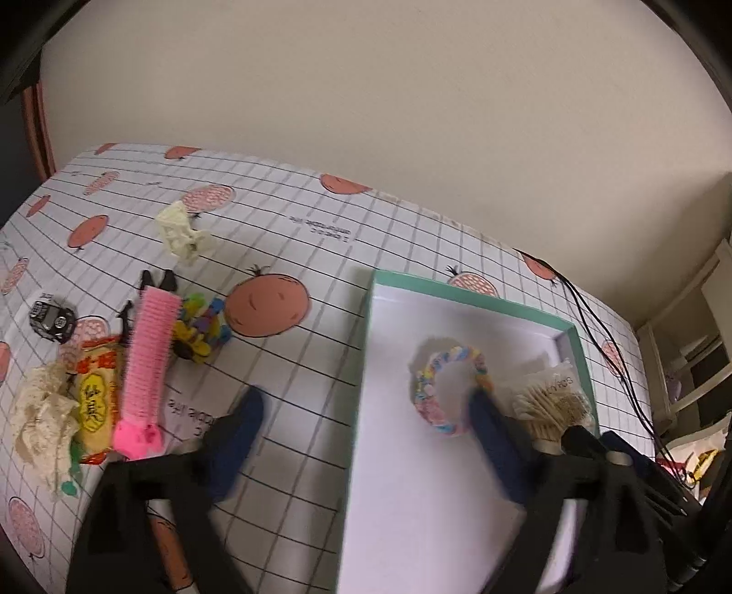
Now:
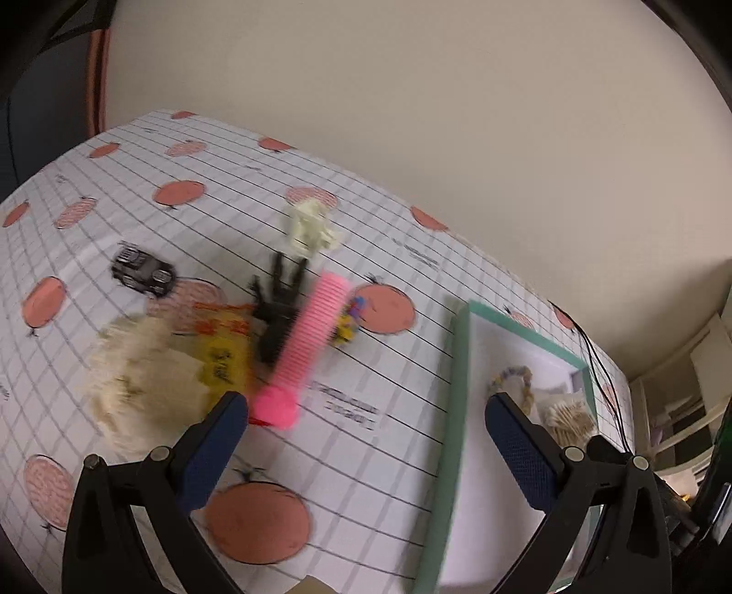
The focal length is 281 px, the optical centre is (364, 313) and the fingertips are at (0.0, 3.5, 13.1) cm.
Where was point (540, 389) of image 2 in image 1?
[505, 369]
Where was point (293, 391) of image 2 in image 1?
[135, 423]
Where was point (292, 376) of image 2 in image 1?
[132, 407]
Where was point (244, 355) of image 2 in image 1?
[108, 389]
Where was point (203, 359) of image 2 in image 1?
[79, 398]
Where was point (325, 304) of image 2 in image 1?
[146, 324]
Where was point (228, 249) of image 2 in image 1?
[118, 277]
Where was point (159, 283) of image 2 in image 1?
[60, 330]
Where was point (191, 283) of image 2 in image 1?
[87, 322]
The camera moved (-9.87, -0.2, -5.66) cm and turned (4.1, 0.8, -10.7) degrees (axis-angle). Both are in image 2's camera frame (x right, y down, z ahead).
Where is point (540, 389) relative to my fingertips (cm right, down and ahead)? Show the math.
In image 1: (505, 369)
Lens distortion: too large to triangulate
Depth by eye ≈ 27.6 cm
Right of the camera ≈ 20.7 cm
Down from the camera ≈ 9.0 cm
From the fingertips = (right, down, depth) - fingertips = (20.7, 9.0, 27.6) - (0.0, 3.5, 13.1) = (20.7, 5.5, 14.5) cm
Between the fingers? no
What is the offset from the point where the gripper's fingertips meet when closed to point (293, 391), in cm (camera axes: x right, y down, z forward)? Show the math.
In image 1: (135, 423)
Lens distortion: too large to triangulate
Depth by eye ≈ 16.3 cm
Right of the camera ≈ -4.3 cm
Down from the camera ≈ 4.7 cm
From the fingertips = (right, down, depth) - fingertips = (-4.3, 4.7, 16.3) - (0.0, 3.5, 13.1) = (-4.3, 1.2, 3.2) cm
Between the fingers? no
